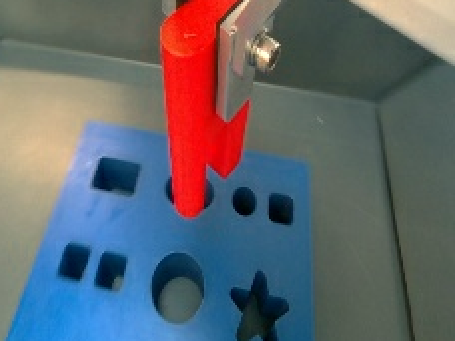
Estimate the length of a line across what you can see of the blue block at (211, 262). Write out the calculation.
Physical span ≈ 23.3 cm
Endpoints: (34, 262), (312, 262)
Span in the image = 312 − 34 = 278 px
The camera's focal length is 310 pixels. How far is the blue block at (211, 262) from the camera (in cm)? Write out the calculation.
Distance from the camera = focal length × physical span / span in the image = 310 × 23.3 / 278 = 26.0 cm
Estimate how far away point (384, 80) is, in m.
0.384
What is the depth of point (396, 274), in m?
0.303
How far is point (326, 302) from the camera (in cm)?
29.2
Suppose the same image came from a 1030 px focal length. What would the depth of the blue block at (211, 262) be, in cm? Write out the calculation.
Distance from the camera = focal length × physical span / span in the image = 1030 × 23.3 / 278 = 86.3 cm
